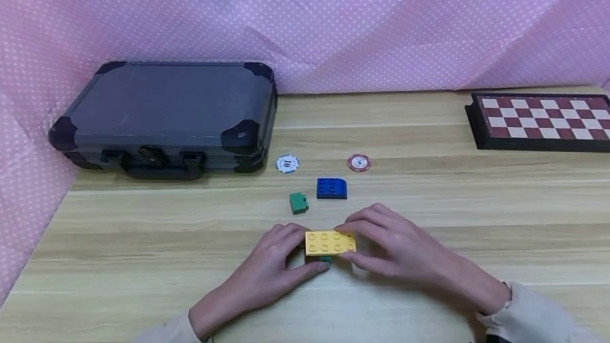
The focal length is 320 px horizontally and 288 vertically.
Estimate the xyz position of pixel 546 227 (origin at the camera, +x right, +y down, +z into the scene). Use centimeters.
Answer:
(34.7, 8.9, 44.4)

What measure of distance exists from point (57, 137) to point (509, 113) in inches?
29.06

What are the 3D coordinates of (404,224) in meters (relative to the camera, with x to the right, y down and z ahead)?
(0.120, 0.071, 0.381)

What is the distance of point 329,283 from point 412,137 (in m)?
0.317

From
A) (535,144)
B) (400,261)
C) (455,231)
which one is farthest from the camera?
(535,144)

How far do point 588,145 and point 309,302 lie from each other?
524mm

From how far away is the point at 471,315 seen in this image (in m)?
0.382

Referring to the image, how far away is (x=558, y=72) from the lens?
22.81 inches

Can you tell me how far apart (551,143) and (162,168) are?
2.102 feet

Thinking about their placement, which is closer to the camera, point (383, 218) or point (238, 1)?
point (383, 218)

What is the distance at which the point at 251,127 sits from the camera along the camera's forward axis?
1.558 ft

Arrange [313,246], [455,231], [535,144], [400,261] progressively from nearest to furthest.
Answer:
1. [400,261]
2. [313,246]
3. [455,231]
4. [535,144]

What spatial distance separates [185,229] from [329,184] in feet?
0.750

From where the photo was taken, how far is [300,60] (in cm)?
57.2

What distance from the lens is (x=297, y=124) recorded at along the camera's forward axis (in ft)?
1.980

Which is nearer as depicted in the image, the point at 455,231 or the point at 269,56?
the point at 455,231

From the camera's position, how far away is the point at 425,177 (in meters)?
0.510

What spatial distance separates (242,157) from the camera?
0.490m

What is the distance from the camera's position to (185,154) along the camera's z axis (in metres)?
0.486

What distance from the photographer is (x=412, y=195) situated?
49.1cm

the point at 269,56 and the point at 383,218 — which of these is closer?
the point at 383,218

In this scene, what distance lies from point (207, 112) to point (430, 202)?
37.7 cm

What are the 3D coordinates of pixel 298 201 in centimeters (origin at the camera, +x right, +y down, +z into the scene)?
(-0.9, 5.1, 49.0)
